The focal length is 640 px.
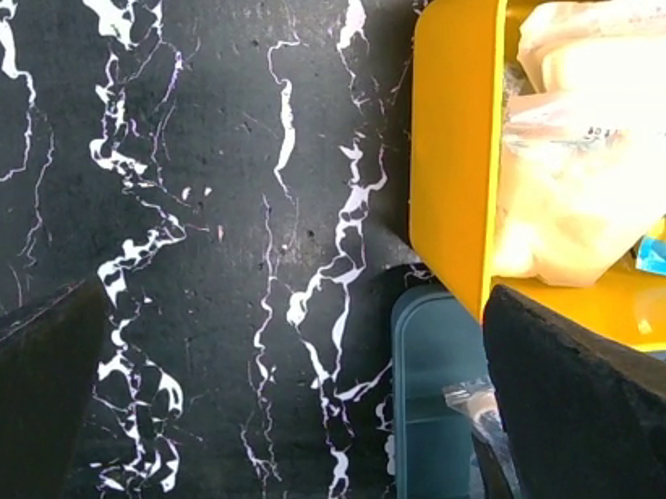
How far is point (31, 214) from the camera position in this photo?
0.331 m

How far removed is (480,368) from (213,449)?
169 mm

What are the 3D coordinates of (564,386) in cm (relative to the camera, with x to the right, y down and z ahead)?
(3.7, 2.2, 10.4)

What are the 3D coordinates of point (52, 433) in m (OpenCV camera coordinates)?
(-0.052, 0.034, 0.117)

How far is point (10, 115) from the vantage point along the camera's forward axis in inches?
12.42

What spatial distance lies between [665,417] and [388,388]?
1.067 feet

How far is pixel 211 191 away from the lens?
34.4cm

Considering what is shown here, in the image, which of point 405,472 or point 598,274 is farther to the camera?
point 405,472

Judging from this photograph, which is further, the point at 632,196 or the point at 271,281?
the point at 271,281

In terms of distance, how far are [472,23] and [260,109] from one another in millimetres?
130

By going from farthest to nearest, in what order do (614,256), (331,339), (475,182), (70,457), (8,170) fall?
(331,339), (8,170), (614,256), (475,182), (70,457)

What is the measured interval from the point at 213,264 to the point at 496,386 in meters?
0.240

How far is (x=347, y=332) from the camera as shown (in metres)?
0.381

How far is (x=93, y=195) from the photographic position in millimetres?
334

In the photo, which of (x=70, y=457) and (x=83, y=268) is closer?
(x=70, y=457)

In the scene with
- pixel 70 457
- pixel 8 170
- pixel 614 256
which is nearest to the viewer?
pixel 70 457

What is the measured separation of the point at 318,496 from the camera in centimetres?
41.0

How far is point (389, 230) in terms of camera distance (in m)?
0.367

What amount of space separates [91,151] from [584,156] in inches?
9.44

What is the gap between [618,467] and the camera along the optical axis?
3.47 inches

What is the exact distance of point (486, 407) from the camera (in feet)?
1.123

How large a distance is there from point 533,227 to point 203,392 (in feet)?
0.689

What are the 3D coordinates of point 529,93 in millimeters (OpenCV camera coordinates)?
(99, -79, 321)
